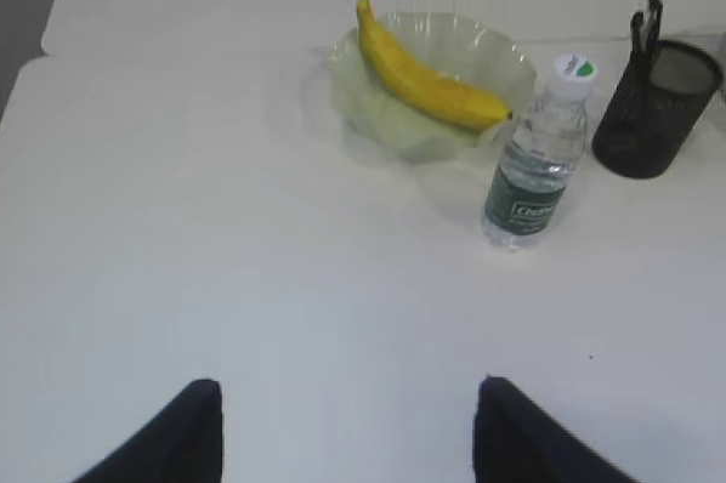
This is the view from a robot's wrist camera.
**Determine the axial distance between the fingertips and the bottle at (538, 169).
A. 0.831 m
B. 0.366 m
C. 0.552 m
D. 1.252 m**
B.

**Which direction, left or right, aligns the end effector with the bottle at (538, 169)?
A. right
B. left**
A.

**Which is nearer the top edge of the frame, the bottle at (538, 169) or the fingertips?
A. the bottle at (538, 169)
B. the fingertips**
A.

